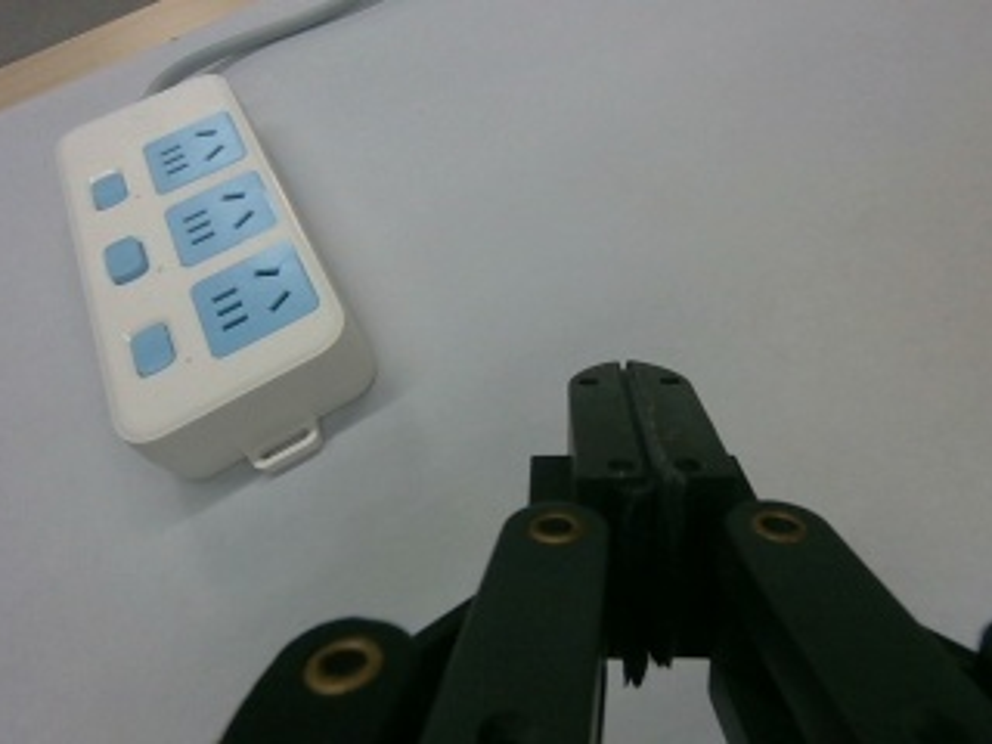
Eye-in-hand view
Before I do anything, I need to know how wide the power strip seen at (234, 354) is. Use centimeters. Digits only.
7.0

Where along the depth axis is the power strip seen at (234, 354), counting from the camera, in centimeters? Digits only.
19.4

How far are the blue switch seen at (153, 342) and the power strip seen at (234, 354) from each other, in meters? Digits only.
0.029

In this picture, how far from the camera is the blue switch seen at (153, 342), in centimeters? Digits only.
20.0

